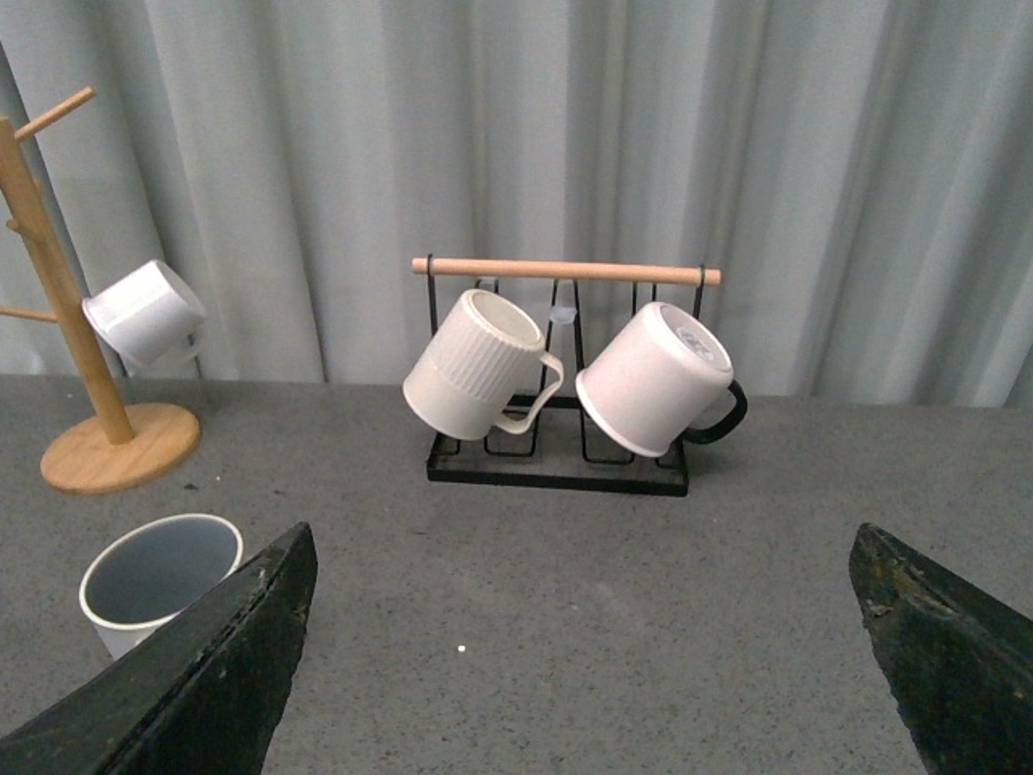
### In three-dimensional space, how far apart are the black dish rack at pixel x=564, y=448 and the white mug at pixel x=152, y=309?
37.1cm

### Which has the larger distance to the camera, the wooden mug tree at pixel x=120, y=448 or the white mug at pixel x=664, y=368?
the wooden mug tree

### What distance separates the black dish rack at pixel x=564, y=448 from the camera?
59.8cm

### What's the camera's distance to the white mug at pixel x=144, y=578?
37.0cm

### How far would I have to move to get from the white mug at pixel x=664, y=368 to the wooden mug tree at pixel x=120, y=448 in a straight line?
49.1cm

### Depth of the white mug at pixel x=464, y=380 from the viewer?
48.5cm

